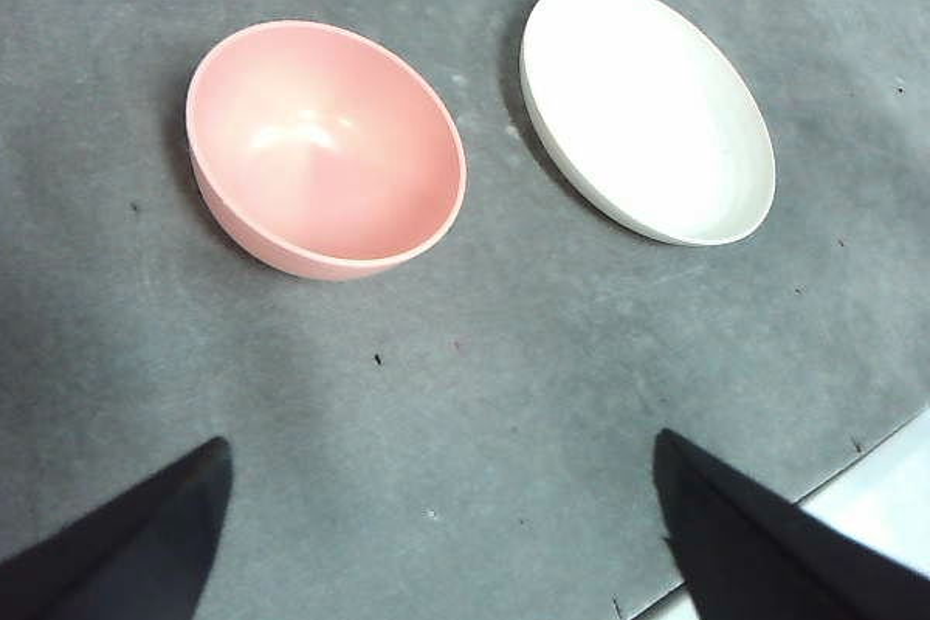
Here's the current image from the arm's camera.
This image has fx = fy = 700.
Prompt: How much left-right adjustment before the fingers are lined up with the bowl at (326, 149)? Round it. Say it as you would aloud.
Response: six centimetres to the left

Prompt: how far left right up down to get on the plate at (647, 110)
Round it. Say it as you would aloud.
Response: fourteen centimetres to the right and one centimetre up

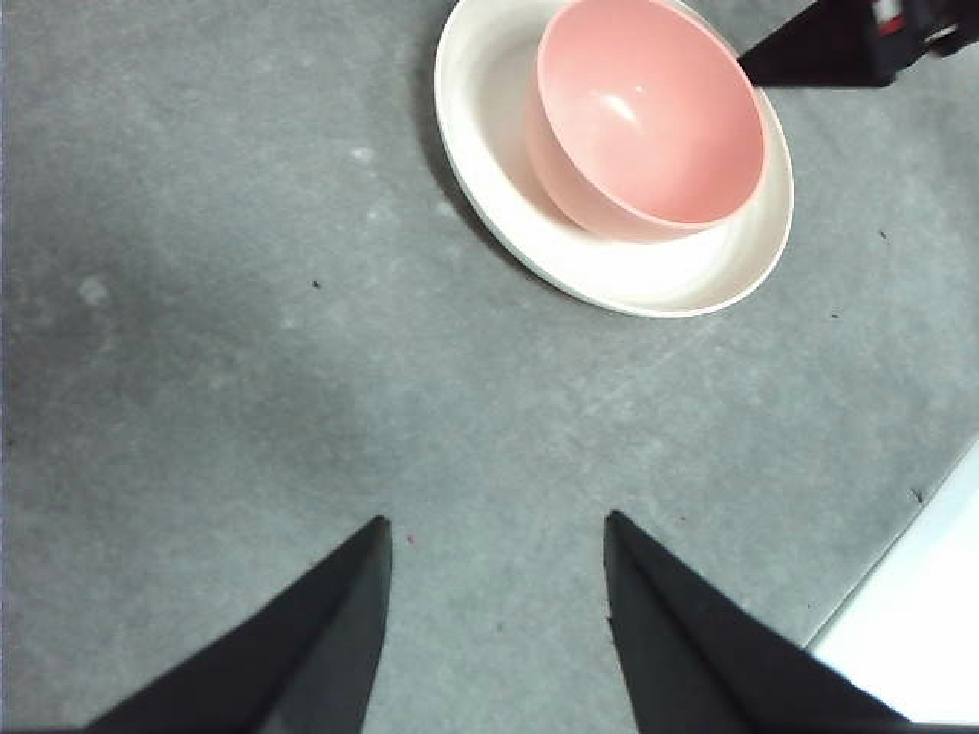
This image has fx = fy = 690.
Prompt: How much left-right adjustment before the fingers are lined up with the white floor strip? Round it. Say it as you would aloud.
Response: twenty-two centimetres to the right

Prompt: how far left right up down to get on the bowl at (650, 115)
Round it. Say it as you would aloud.
Response: eight centimetres to the right and seven centimetres up

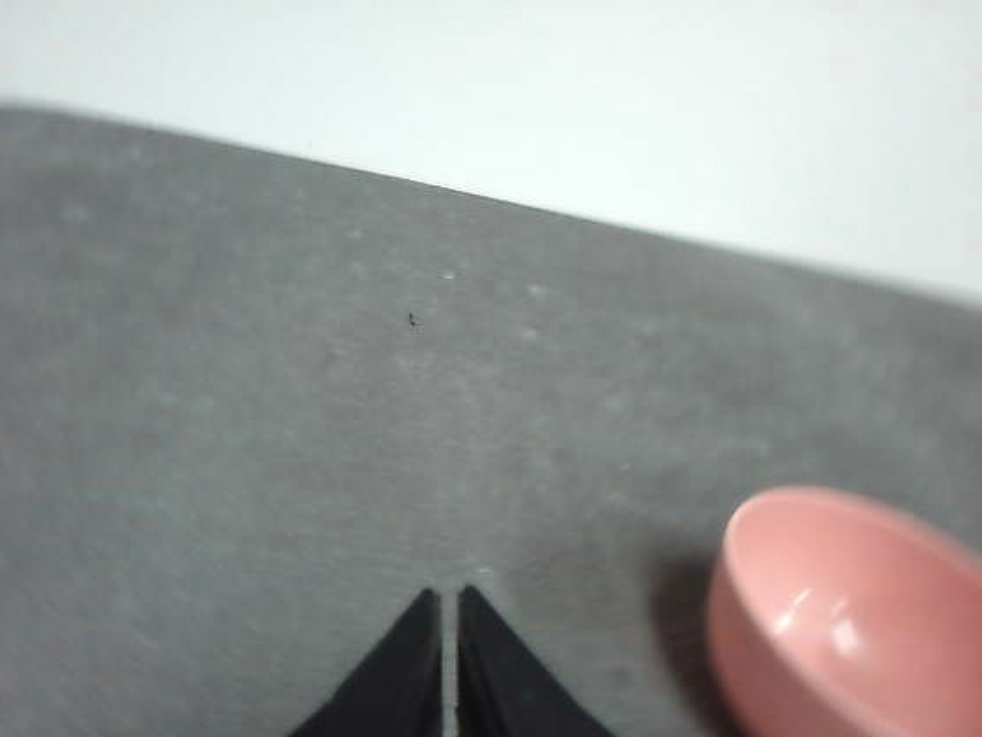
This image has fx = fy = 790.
Prompt: How much left-right adjustment before the fingers are lined up with the red bowl at (858, 648)? Round it. Say it as you would aloud.
Response: sixteen centimetres to the right

